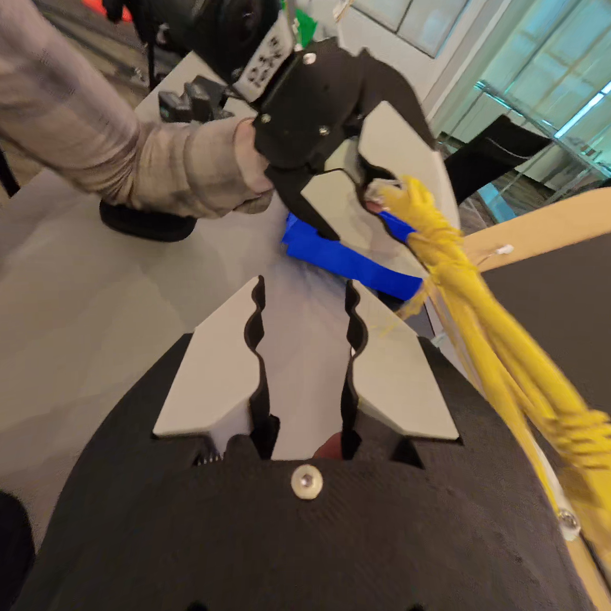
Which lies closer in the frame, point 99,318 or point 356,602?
point 356,602

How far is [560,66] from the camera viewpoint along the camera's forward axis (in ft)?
13.025

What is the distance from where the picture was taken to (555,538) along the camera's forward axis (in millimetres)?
46

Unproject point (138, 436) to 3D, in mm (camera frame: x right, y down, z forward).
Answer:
(-40, 31, 61)

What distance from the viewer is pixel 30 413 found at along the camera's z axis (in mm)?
236

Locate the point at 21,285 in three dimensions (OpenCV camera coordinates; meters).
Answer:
(-0.320, -0.022, 0.289)

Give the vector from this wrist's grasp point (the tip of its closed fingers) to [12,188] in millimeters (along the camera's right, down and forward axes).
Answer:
(-700, -265, 459)

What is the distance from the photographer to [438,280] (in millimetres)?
97

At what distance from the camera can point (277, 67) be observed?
0.494 ft

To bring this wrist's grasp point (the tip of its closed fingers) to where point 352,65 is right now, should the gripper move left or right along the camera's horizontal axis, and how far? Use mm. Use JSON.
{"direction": "right", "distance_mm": 26}

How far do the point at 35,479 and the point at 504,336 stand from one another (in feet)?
1.141

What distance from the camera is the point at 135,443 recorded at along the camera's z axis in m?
0.059

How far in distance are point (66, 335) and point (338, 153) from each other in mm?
331

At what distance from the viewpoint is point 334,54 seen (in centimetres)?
14.6

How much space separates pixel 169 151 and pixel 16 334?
25.1 cm

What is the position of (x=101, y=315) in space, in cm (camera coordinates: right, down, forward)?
(-24.2, 1.2, 30.4)

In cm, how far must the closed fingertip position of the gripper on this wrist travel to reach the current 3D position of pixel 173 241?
33.0

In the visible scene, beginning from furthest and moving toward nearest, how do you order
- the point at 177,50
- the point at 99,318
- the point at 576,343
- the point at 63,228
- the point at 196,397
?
the point at 177,50, the point at 63,228, the point at 99,318, the point at 576,343, the point at 196,397

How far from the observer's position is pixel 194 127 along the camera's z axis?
10.93 inches

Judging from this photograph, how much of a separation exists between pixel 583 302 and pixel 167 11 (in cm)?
35.9

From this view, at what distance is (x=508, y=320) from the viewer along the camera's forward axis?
8.0 cm

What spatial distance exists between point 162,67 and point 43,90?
9.129ft

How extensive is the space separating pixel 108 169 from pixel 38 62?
0.329 ft

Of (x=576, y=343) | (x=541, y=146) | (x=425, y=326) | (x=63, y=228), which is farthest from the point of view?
(x=541, y=146)

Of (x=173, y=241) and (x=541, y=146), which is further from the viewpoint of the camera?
(x=541, y=146)

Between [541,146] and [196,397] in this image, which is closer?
[196,397]

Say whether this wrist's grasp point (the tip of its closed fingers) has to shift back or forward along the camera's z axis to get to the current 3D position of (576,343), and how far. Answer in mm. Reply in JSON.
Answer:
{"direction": "forward", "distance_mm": 77}
